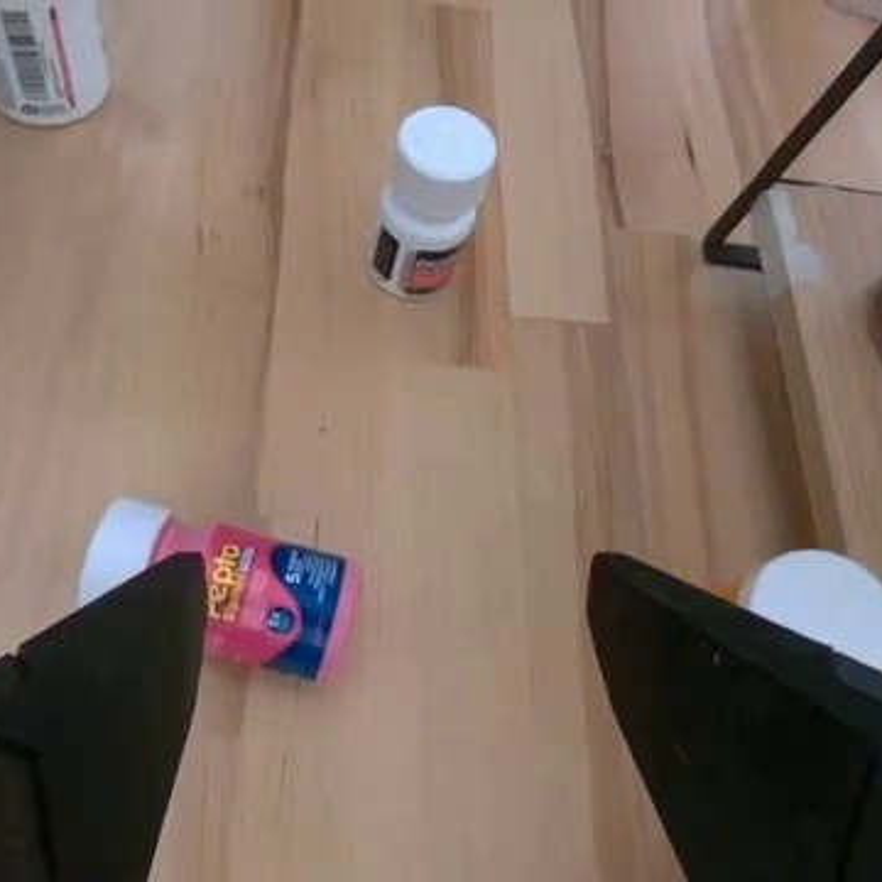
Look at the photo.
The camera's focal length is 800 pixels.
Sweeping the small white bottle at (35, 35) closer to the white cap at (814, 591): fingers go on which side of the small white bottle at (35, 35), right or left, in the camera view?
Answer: left
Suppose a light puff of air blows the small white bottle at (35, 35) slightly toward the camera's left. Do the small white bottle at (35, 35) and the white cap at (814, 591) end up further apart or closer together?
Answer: further apart
